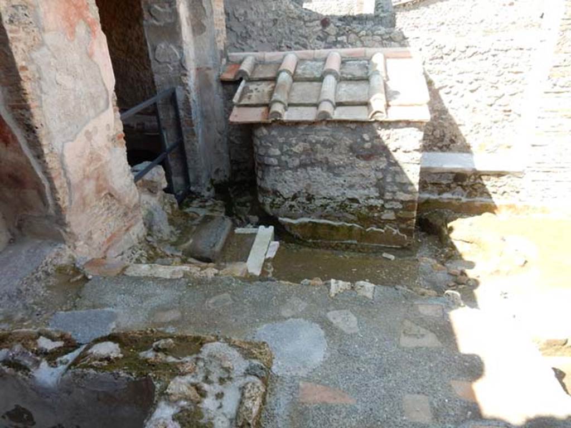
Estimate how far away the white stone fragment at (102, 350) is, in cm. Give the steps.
Edge pixels: (86, 351), (121, 351)
Actual size ~ 13.8 cm
Size in the image = 121 - 86 = 35 px
Focal length ~ 430 px
Depth = focal length * actual size / size in the image = 430 * 13.8 / 35 = 169.5 cm
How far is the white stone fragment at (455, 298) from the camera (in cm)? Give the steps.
Edge pixels: (446, 290), (463, 306)
Actual size ~ 12.7 cm
Size in the image = sqrt((463 - 446)**2 + (306 - 290)**2) = 23 px
Depth = focal length * actual size / size in the image = 430 * 12.7 / 23 = 237.4 cm
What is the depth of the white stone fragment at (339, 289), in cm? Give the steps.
Edge pixels: (329, 288), (351, 288)
Actual size ~ 12.4 cm
Size in the image = 351 - 329 = 22 px
Depth = focal length * actual size / size in the image = 430 * 12.4 / 22 = 242.4 cm
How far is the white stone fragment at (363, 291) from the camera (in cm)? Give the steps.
Edge pixels: (354, 285), (374, 292)
Actual size ~ 12.0 cm
Size in the image = sqrt((374 - 354)**2 + (292 - 285)**2) = 21 px
Depth = focal length * actual size / size in the image = 430 * 12.0 / 21 = 245.7 cm
